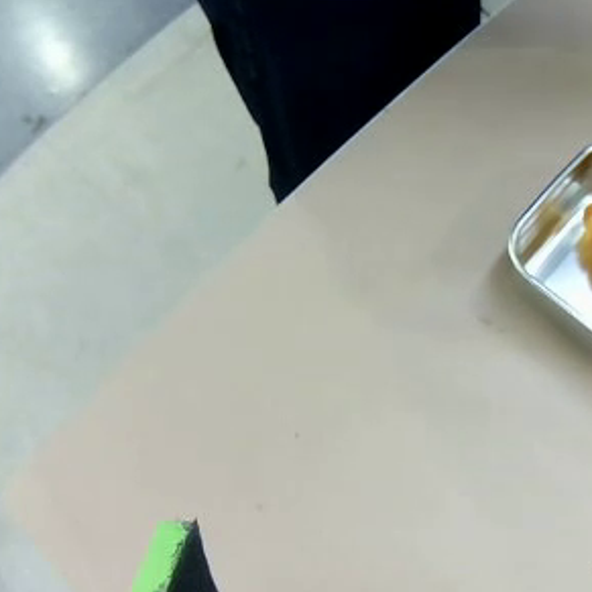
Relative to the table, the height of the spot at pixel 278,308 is 0.0 cm.
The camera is 46.1 cm above the table.
